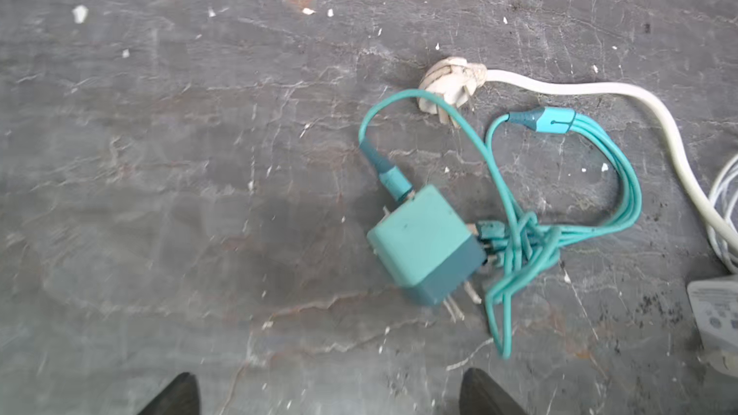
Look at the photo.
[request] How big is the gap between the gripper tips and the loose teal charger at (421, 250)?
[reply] Approx. 8.5 cm.
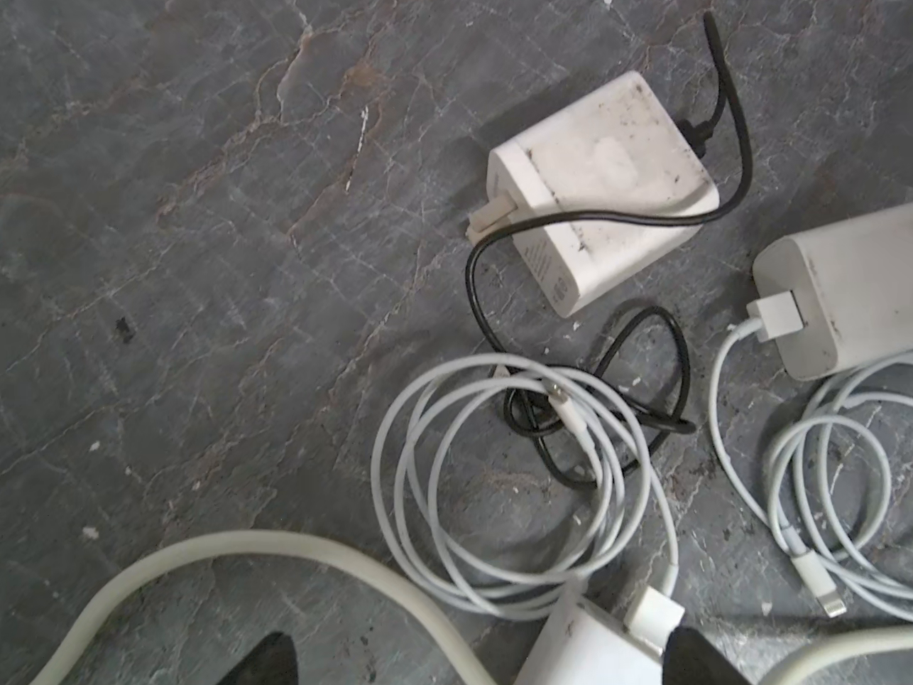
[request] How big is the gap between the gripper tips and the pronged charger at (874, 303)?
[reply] Approx. 16.0 cm.
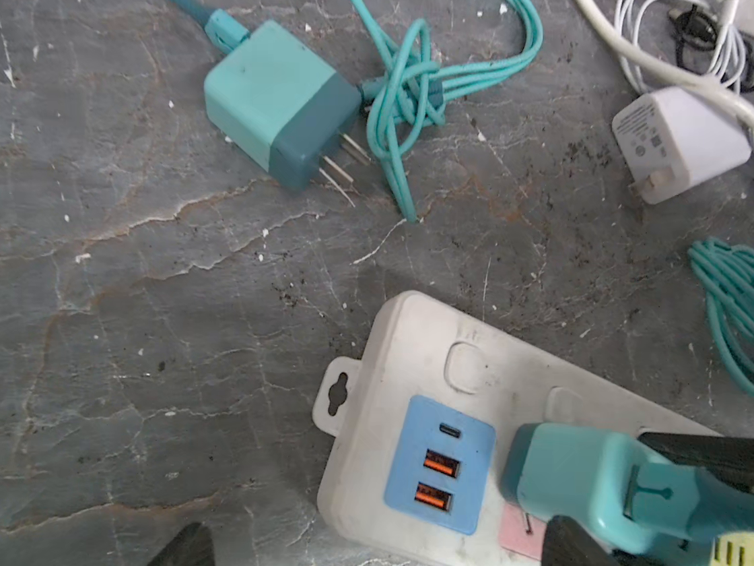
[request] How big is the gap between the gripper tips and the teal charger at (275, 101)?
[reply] Approx. 14.0 cm.
